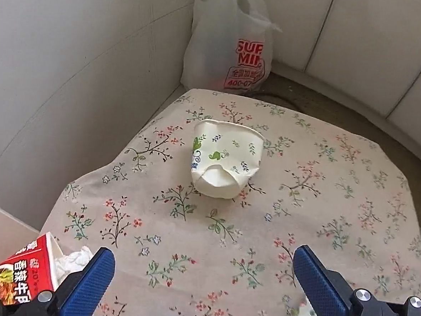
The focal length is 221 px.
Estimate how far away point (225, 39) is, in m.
0.51
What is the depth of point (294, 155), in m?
0.29
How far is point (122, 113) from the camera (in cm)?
49.6
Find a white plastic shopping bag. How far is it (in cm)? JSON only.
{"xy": [230, 31], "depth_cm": 49.1}
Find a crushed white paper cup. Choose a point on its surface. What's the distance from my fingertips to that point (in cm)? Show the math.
Where the fingertips would meet: at (204, 246), depth ≈ 13.1 cm
Crushed white paper cup: at (224, 159), depth ≈ 24.1 cm
Ahead = object depth − fingertip depth = 24.1 − 13.1 = 11.0 cm
Right of the fingertips ≈ 2.2 cm
Down from the fingertips ≈ -6.7 cm
Total distance = √(ahead² + right² + down²) = √(11.0² + 2.2² + (-6.7)²) = 13.1 cm
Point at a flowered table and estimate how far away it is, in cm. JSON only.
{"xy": [333, 202], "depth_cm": 25.9}
